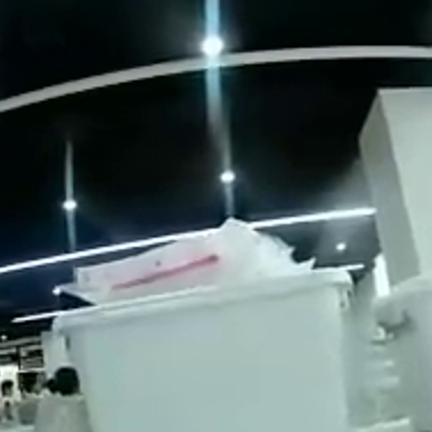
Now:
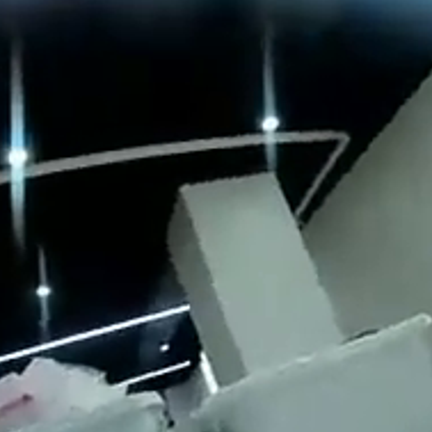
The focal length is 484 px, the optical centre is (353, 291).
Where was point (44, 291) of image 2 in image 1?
[229, 177]
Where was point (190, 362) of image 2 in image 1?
[365, 265]
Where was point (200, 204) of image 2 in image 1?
[396, 109]
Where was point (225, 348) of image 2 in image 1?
[405, 252]
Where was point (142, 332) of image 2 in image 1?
[323, 229]
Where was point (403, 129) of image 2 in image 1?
out of view
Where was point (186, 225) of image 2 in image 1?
[380, 127]
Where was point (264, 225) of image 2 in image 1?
out of view
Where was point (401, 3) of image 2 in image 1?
out of view
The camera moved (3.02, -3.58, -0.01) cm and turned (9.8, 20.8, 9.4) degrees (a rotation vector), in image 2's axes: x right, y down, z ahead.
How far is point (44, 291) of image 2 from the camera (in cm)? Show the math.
In image 1: (229, 177)
Lens distortion: too large to triangulate
Depth by eye ≈ 372.3 cm
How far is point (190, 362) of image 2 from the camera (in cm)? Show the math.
In image 1: (365, 265)
Lens distortion: too large to triangulate
Depth by eye ≈ 531.4 cm
